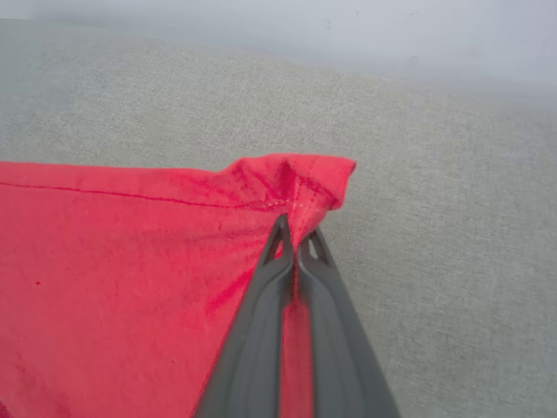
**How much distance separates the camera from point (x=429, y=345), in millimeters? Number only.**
186

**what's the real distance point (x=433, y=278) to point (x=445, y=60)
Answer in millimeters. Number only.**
340

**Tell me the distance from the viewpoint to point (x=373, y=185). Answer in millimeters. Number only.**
233

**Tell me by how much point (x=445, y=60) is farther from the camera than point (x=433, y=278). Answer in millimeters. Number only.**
179

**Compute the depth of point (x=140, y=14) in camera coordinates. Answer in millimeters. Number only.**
493

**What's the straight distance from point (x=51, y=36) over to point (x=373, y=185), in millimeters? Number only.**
461

